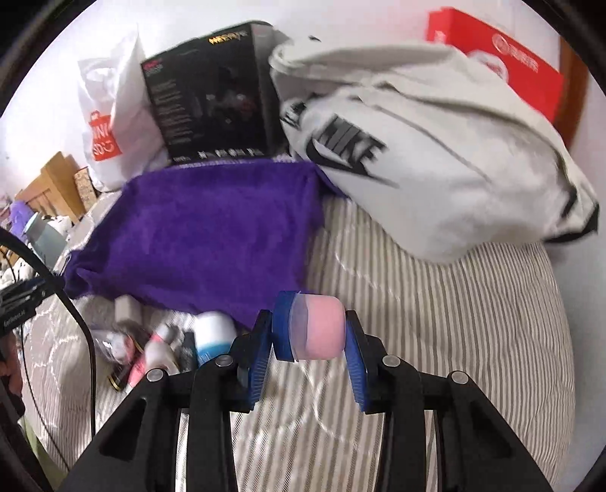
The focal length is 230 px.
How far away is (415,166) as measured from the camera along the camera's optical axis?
170mm

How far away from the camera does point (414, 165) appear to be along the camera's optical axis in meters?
0.171

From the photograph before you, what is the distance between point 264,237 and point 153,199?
0.224 m

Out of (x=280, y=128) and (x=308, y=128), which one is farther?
(x=280, y=128)

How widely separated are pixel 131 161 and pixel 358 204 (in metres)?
0.418

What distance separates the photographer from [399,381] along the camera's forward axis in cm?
6.2

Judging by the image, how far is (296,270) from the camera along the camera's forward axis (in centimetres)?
19.2

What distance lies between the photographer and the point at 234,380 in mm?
67

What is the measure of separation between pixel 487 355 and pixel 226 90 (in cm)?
46.5

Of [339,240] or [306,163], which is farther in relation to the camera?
[306,163]

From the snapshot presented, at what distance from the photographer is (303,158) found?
0.978ft

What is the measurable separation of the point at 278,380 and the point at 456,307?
0.182 meters

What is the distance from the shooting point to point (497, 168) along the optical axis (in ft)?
0.393

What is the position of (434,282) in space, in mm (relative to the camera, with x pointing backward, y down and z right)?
(-216, 26, 131)

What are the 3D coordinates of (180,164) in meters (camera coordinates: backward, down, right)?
(-0.386, -0.184, -0.253)

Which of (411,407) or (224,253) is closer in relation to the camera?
(411,407)

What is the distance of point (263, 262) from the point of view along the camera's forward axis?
23.5cm

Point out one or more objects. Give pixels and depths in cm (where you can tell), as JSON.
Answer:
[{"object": "purple towel", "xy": [205, 235], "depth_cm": 26.4}, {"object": "black cable", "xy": [87, 341]}, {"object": "clear lid", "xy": [320, 327]}]
